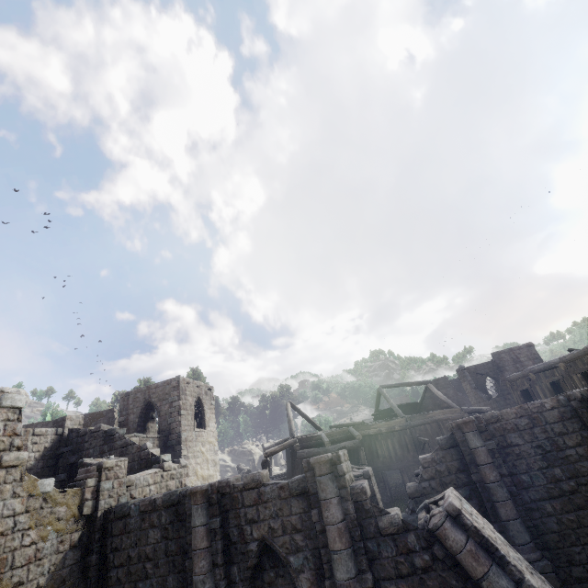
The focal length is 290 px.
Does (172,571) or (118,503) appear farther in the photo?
(118,503)

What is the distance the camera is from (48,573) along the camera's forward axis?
32.1 feet

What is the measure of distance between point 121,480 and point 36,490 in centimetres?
331

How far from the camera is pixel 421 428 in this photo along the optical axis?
23.4 metres

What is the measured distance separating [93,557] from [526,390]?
84.3 feet

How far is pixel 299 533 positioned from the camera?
926 centimetres

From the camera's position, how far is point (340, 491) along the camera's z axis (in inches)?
360

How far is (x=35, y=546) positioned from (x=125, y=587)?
11.0 ft

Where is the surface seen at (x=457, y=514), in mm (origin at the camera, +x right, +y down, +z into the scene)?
(4442, 6018, 8008)

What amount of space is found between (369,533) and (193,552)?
18.9 feet

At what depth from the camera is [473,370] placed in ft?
114

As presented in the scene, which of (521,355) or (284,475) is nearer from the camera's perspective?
(284,475)

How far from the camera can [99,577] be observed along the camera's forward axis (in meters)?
10.8

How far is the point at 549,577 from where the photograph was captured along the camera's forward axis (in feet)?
32.7

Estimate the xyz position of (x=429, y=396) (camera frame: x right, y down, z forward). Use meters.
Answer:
(13.33, 10.08, 28.92)

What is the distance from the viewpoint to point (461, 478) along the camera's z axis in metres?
12.4

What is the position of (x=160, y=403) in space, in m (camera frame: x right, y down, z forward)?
(-11.48, 9.43, 25.25)

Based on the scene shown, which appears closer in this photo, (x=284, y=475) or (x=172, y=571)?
(x=172, y=571)

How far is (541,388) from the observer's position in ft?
60.3

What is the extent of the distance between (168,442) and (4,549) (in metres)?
15.2

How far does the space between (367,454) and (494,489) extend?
39.7 ft

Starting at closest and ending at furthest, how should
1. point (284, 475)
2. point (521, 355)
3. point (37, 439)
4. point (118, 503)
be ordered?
point (118, 503) → point (37, 439) → point (284, 475) → point (521, 355)

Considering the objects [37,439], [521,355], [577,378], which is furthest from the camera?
[521,355]
